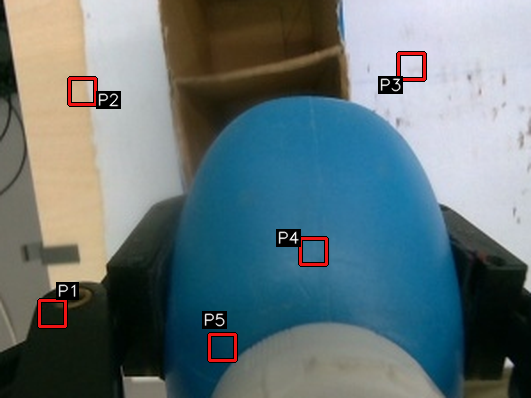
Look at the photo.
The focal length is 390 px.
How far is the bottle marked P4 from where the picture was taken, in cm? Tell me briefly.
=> The depth is 6.7 centimetres.
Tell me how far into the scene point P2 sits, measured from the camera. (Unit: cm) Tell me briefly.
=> That's 40.7 centimetres.
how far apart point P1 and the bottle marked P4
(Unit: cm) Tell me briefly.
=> My estimate is 4.5 centimetres.
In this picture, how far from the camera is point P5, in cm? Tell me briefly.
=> Estimated at 6.6 centimetres.
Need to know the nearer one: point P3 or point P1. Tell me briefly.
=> Point P1 is closer to the camera.
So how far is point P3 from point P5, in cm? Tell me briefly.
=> Estimated: 36.6 centimetres.
